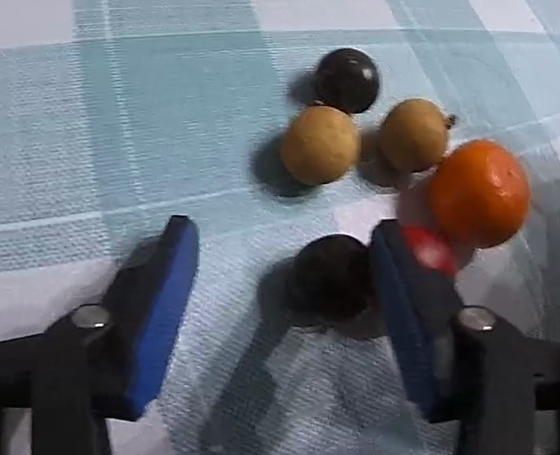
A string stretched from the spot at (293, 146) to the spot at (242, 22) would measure 6.6 cm.
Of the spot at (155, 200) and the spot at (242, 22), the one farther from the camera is the spot at (242, 22).
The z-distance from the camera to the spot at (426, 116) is 15.5 cm.
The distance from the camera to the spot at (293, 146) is 14.1 cm.
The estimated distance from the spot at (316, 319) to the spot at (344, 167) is 4.9 cm.
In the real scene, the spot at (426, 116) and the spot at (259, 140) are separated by 6.0 cm, point to point.
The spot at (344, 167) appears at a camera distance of 14.5 cm.
